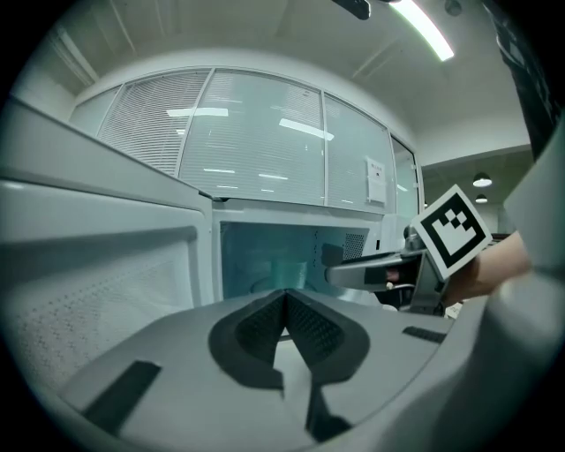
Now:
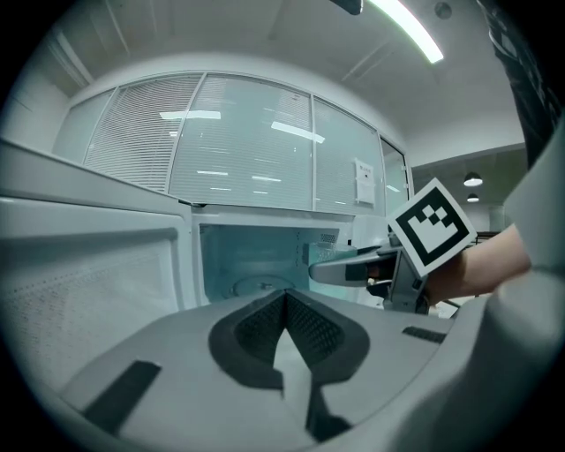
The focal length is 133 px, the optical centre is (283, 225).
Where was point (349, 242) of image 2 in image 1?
[377, 243]
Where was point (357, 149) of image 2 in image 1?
[368, 147]
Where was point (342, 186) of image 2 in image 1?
[354, 185]
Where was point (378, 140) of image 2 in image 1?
[388, 138]
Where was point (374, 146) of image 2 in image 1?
[385, 145]
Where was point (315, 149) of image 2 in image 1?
[326, 147]
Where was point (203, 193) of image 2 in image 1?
[212, 192]
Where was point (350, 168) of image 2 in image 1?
[361, 166]
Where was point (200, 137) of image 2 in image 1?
[209, 134]
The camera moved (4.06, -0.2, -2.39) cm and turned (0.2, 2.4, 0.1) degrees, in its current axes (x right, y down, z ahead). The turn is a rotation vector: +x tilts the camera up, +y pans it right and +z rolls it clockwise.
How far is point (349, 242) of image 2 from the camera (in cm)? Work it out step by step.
Match in image 1: (377, 243)
Lens distortion: too large to triangulate
Estimated depth: about 28.9 cm
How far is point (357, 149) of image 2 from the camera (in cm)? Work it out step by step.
Match in image 1: (368, 147)
Lens distortion: too large to triangulate
Estimated depth: about 123.7 cm
